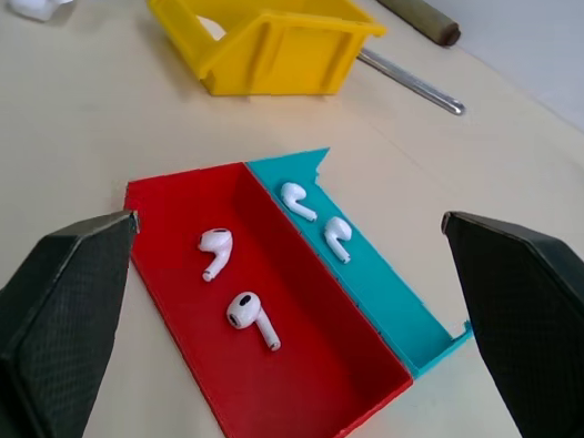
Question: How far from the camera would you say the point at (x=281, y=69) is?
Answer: 36.3cm

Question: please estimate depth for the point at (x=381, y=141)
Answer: 40.9cm

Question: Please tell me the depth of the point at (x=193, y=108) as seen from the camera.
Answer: 33.4cm

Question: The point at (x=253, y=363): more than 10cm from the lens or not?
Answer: Yep

